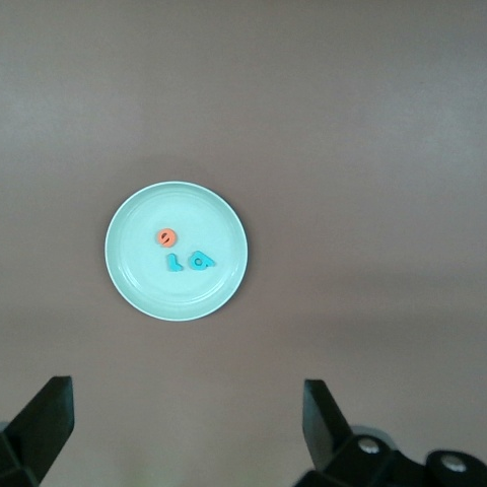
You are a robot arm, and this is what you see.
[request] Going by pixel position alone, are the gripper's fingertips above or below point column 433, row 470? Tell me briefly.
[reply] The gripper's fingertips appear above point column 433, row 470 in the photo.
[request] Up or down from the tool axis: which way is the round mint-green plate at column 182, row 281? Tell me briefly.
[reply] The gripper should go down.
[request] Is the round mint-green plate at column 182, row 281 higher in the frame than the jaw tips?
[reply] Yes.
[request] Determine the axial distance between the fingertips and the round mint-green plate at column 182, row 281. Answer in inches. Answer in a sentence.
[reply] The along-axis distance from the fingertips to the round mint-green plate at column 182, row 281 works out to 15.9 inches.
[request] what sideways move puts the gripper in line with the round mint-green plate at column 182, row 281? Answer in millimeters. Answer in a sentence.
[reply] Taken left-right from the claw, the round mint-green plate at column 182, row 281 is located 37 millimeters left.
